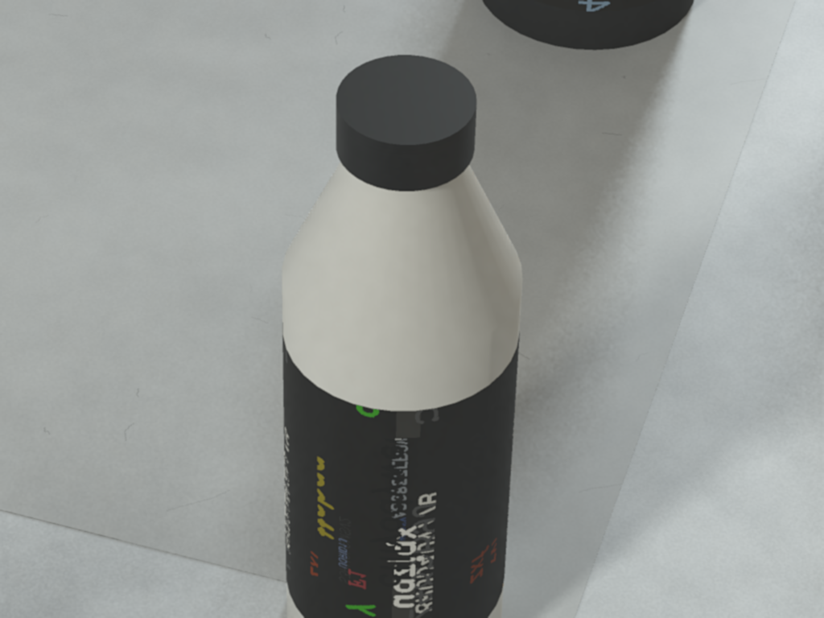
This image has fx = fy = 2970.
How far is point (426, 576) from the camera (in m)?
0.697
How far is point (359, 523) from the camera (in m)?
0.685
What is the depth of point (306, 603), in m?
0.718
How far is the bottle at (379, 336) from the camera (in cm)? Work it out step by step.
Actual size ≈ 5.3 cm
Endpoints: (282, 336), (519, 336)
Size in the image = 519 - 282 = 237 px
Distance from the camera = focal length · actual size / size in the image = 2970 · 5.3 / 237 = 66.4 cm
